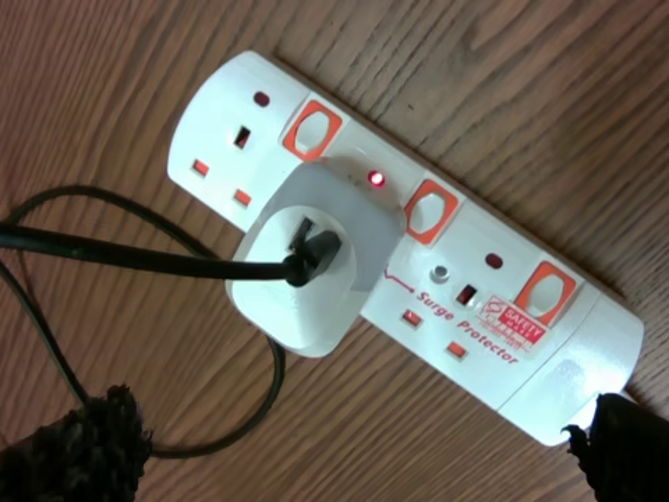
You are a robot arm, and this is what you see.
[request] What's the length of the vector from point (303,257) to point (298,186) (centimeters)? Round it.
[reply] 3
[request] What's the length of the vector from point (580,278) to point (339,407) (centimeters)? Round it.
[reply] 14
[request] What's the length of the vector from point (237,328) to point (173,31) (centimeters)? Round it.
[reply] 15
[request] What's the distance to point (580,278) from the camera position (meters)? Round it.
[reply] 0.16
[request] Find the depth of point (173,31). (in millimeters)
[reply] 210
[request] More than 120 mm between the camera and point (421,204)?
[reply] Yes.
